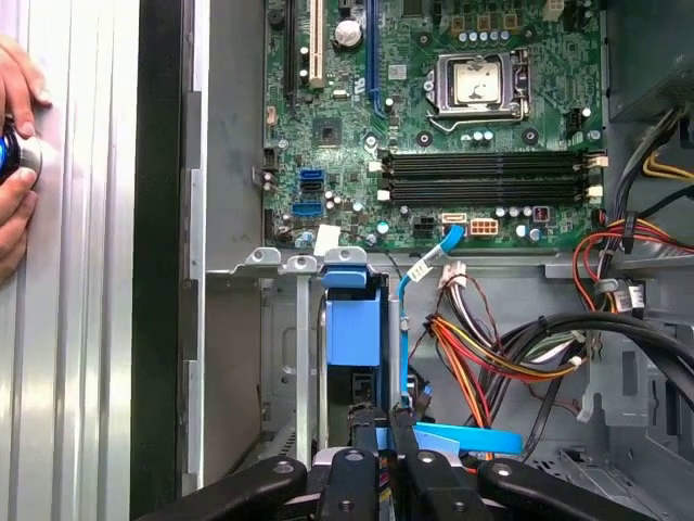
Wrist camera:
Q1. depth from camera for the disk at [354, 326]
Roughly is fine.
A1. approximately 7 inches

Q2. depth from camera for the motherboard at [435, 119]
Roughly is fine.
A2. approximately 12 inches

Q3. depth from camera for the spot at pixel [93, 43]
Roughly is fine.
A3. approximately 14 inches

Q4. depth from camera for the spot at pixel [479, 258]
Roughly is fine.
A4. approximately 12 inches

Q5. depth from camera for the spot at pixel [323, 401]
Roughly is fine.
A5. approximately 7 inches

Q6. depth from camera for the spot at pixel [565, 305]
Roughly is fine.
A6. approximately 12 inches

